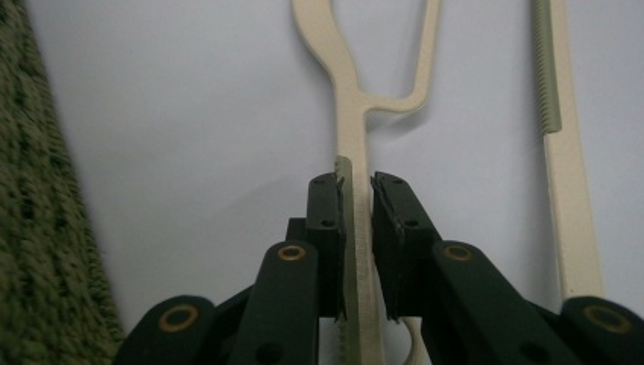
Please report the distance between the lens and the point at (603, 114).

I'd estimate 13.2 cm.

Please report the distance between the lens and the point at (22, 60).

I'd estimate 13.7 cm.

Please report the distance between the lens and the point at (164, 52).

I'd estimate 15.3 cm.

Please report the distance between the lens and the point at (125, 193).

I'd estimate 12.9 cm.

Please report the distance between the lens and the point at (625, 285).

I'd estimate 9.8 cm.

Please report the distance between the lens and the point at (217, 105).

I'd estimate 14.1 cm.

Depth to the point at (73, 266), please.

10.1 cm.

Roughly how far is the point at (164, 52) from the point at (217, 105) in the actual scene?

About 4.2 cm apart.

